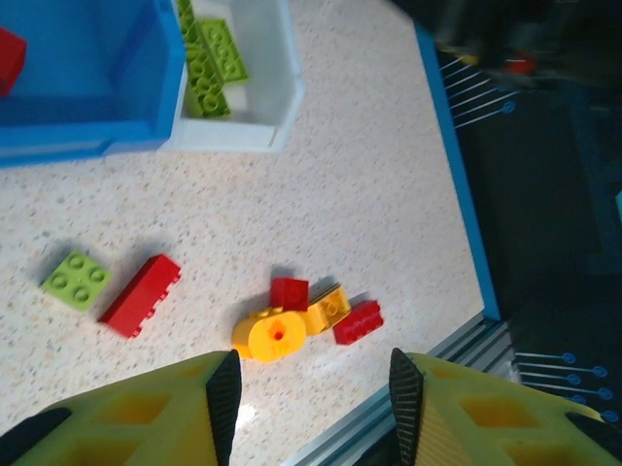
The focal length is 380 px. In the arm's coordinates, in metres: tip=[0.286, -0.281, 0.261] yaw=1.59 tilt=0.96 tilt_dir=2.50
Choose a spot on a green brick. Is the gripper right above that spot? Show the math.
Green brick: pixel (77, 280)
Where the gripper would land: (94, 336)
Offset right in the picture ≈ -0.019 m
Offset up in the picture ≈ 0.038 m
Picture right, in the arm's axes = (cos(yaw), sin(yaw)) = (cos(1.59), sin(1.59)) = (-0.019, 1.000)
Picture up, in the arm's axes = (-sin(yaw), cos(yaw)) = (-1.000, -0.019)
Move = offset right · picture right + offset up · picture up = -0.019 · (-0.019, 1.000) + 0.038 · (-1.000, -0.019) = (-0.038, -0.020) m
New position = tip + move = (0.286, -0.281) + (-0.038, -0.020) = (0.248, -0.301) m
Distance to move = √((-0.038)² + (-0.020)²) = 0.043 m
Lined up (within 0.02 m)? 0.043 ≥ 0.02, so no
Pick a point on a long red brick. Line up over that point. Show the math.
Long red brick: pixel (141, 294)
Where the gripper would land: (94, 336)
Offset right in the picture ≈ 0.021 m
Offset up in the picture ≈ 0.030 m
Picture right, in the arm's axes = (cos(yaw), sin(yaw)) = (cos(1.59), sin(1.59)) = (-0.019, 1.000)
Picture up, in the arm's axes = (-sin(yaw), cos(yaw)) = (-1.000, -0.019)
Move = offset right · picture right + offset up · picture up = 0.021 · (-0.019, 1.000) + 0.030 · (-1.000, -0.019) = (-0.030, 0.020) m
New position = tip + move = (0.286, -0.281) + (-0.030, 0.020) = (0.256, -0.261) m
Distance to move = √((-0.030)² + 0.020²) = 0.036 m
Lined up to begin with (within 0.02 m)? 0.036 ≥ 0.02, so no
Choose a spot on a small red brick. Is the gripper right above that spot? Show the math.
Small red brick: pixel (289, 292)
Where the gripper would land: (94, 336)
Offset right in the picture ≈ 0.159 m
Offset up in the picture ≈ 0.040 m
Picture right, in the arm's axes = (cos(yaw), sin(yaw)) = (cos(1.59), sin(1.59)) = (-0.019, 1.000)
Picture up, in the arm's axes = (-sin(yaw), cos(yaw)) = (-1.000, -0.019)
Move = offset right · picture right + offset up · picture up = 0.159 · (-0.019, 1.000) + 0.040 · (-1.000, -0.019) = (-0.043, 0.158) m
New position = tip + move = (0.286, -0.281) + (-0.043, 0.158) = (0.243, -0.123) m
Distance to move = √((-0.043)² + 0.158²) = 0.164 m
Lined up (within 0.02 m)? 0.164 ≥ 0.02, so no
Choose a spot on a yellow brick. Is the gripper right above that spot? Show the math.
Yellow brick: pixel (329, 306)
Where the gripper would land: (94, 336)
Offset right in the picture ≈ 0.214 m
Offset up in the picture ≈ 0.029 m
Picture right, in the arm's axes = (cos(yaw), sin(yaw)) = (cos(1.59), sin(1.59)) = (-0.019, 1.000)
Picture up, in the arm's axes = (-sin(yaw), cos(yaw)) = (-1.000, -0.019)
Move = offset right · picture right + offset up · picture up = 0.214 · (-0.019, 1.000) + 0.029 · (-1.000, -0.019) = (-0.033, 0.213) m
New position = tip + move = (0.286, -0.281) + (-0.033, 0.213) = (0.253, -0.068) m
Distance to move = √((-0.033)² + 0.213²) = 0.216 m
Lined up (within 0.02 m)? 0.216 ≥ 0.02, so no
